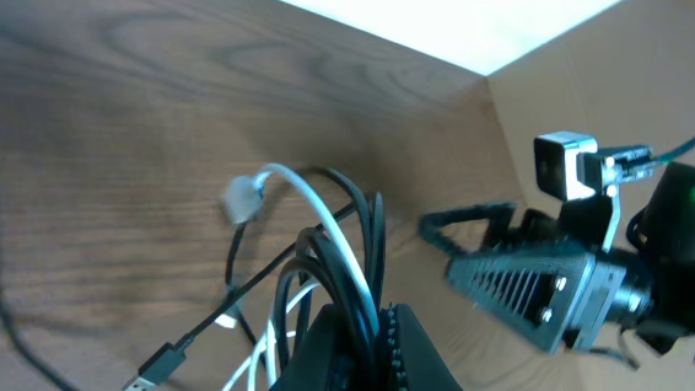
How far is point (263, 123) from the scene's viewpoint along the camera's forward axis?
43.9 centimetres

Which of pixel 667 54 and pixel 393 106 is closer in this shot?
pixel 393 106

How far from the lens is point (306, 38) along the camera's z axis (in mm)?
527

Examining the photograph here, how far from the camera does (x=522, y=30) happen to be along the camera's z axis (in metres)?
0.750

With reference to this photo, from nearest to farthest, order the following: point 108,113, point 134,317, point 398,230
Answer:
point 134,317, point 108,113, point 398,230

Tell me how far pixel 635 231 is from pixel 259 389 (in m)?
0.332

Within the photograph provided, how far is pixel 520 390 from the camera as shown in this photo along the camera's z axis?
642 mm

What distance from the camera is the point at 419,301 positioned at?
53.3 centimetres

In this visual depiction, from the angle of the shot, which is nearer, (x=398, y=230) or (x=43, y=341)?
(x=43, y=341)

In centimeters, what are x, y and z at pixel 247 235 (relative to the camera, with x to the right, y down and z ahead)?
(-9.5, 3.8, 38.9)

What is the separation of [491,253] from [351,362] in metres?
0.184

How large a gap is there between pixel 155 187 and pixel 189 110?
0.086 m

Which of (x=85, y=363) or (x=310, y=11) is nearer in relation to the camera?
(x=85, y=363)

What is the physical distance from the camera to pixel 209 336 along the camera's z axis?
1.114ft

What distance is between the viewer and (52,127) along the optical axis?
304 mm

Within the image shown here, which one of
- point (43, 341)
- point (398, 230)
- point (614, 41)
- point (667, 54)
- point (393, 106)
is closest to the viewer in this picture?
point (43, 341)

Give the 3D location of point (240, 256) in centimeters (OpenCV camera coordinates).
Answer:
(-9.9, 5.6, 37.8)

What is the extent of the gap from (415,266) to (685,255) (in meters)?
0.328

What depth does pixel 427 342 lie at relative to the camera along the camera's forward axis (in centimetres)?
7.4

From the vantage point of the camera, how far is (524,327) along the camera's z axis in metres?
0.233

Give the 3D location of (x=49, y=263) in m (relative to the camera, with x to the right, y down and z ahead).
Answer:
(-0.203, 0.046, 0.282)

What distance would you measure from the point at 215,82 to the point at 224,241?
16.4 centimetres

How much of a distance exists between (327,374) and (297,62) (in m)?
0.485
